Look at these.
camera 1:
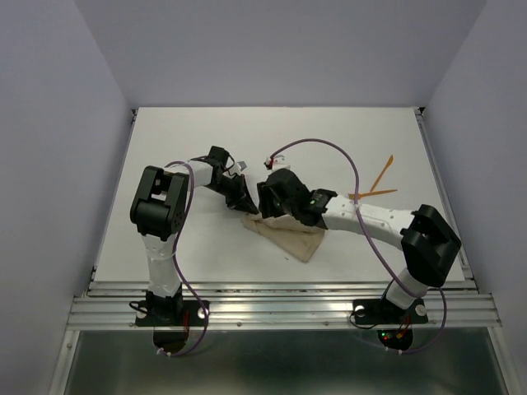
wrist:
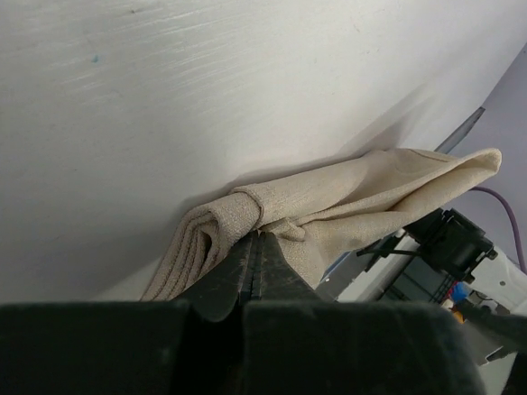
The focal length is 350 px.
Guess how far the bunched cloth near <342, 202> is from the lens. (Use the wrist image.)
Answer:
Roughly 203 mm from the viewpoint.
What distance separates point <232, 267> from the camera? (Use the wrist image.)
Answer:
I'd estimate 100 mm.
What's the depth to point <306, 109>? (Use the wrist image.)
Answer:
Depth: 137 mm.
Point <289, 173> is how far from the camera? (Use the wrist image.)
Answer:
165 mm from the camera.
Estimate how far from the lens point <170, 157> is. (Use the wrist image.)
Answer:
Depth: 96 mm.
